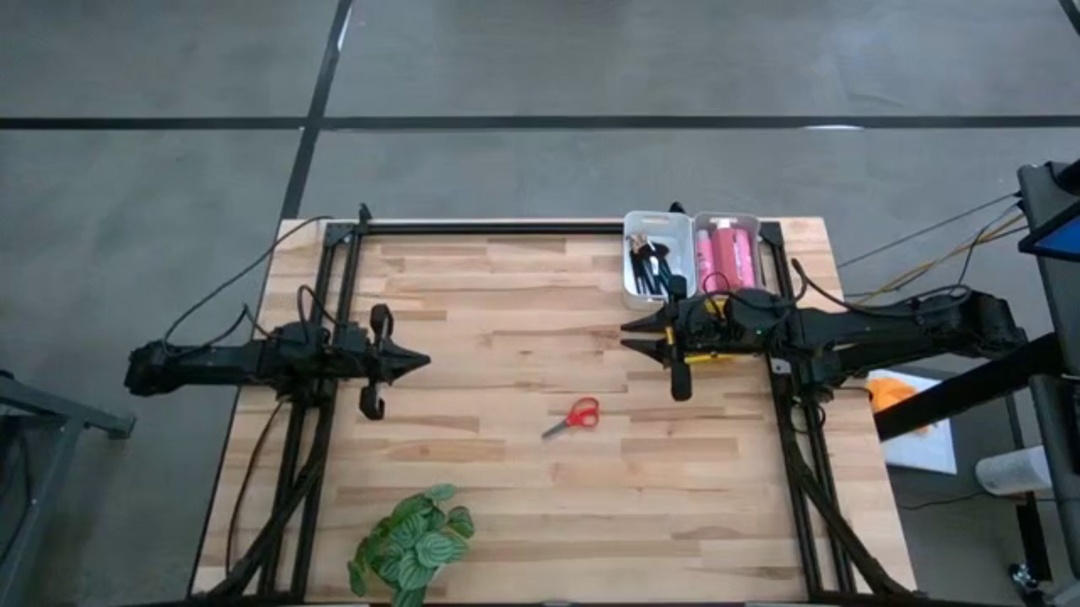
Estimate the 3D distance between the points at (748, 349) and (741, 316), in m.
0.095
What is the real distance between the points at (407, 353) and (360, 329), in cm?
9.0
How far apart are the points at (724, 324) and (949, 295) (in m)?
0.283
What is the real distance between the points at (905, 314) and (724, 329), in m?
0.230
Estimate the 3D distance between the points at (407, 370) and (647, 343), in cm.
38.9
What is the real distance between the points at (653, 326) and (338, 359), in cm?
50.0
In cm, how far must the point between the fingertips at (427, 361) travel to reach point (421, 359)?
1.3
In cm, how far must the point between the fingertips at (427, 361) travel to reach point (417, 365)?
1.8
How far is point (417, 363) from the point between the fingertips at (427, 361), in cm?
1.8
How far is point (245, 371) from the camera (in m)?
0.846
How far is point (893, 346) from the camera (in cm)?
81.0
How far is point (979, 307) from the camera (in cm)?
72.3
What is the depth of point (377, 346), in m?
0.883
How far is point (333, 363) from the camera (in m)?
0.853
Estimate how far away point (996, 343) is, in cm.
69.9
